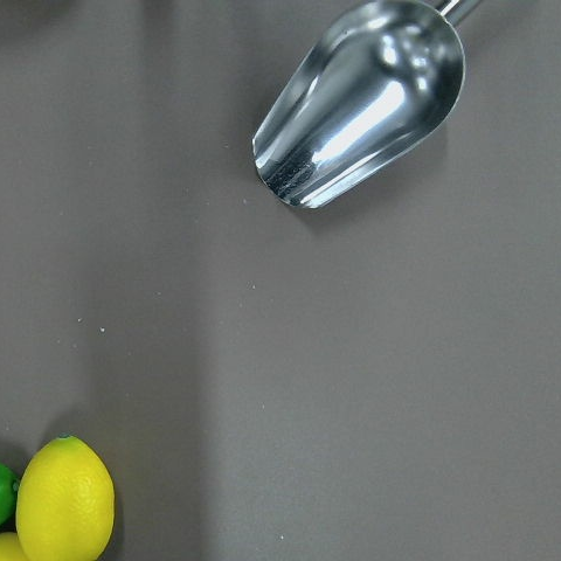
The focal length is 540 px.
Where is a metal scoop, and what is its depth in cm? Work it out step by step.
Pixel: (378, 84)
Opposite edges: (318, 43), (423, 139)
Apparent span = sqrt((423 - 318)^2 + (139 - 43)^2) = 142 px
Actual span: about 9.4 cm
Depth = focal length * actual span / apparent span = 540 * 9.4 / 142 = 35.7 cm
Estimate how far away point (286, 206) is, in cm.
39.0
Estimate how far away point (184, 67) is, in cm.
40.2
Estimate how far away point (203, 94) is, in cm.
40.0
